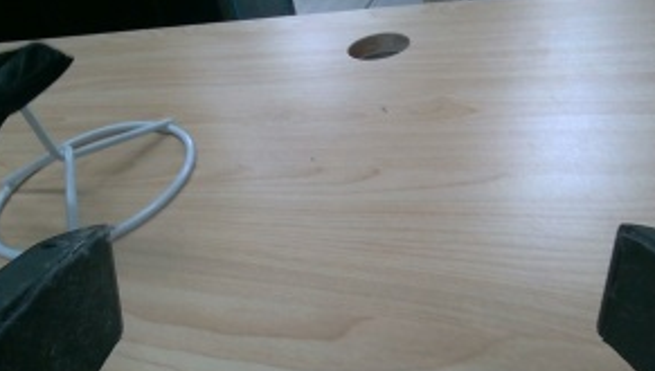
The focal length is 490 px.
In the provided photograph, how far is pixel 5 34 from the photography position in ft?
4.464

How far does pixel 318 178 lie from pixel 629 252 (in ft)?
0.653

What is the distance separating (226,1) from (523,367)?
1.553m

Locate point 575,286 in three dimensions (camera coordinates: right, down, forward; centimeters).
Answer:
(9.6, 3.9, 18.8)

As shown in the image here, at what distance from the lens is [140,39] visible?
0.530 meters

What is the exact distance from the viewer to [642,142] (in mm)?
245

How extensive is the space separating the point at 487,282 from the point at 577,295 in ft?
0.108

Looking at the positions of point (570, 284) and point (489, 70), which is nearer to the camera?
point (570, 284)

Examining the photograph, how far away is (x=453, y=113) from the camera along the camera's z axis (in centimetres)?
29.7

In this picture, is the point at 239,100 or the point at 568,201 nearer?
the point at 568,201

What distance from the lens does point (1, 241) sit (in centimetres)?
28.2

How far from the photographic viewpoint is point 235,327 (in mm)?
203

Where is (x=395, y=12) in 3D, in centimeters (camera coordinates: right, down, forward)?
(6.0, -15.3, 44.5)

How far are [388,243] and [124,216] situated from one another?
155 millimetres

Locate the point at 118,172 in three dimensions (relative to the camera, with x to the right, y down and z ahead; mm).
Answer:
(-138, -9, 321)

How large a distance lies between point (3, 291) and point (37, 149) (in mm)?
355

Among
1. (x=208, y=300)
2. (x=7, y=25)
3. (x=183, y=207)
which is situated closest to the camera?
(x=208, y=300)

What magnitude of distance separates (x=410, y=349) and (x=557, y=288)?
62 mm

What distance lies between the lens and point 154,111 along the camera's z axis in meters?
0.380

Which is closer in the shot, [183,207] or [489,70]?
[183,207]

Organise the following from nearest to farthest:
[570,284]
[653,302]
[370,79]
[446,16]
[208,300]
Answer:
[653,302], [570,284], [208,300], [370,79], [446,16]

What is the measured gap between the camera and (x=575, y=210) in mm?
219

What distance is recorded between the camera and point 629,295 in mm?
83
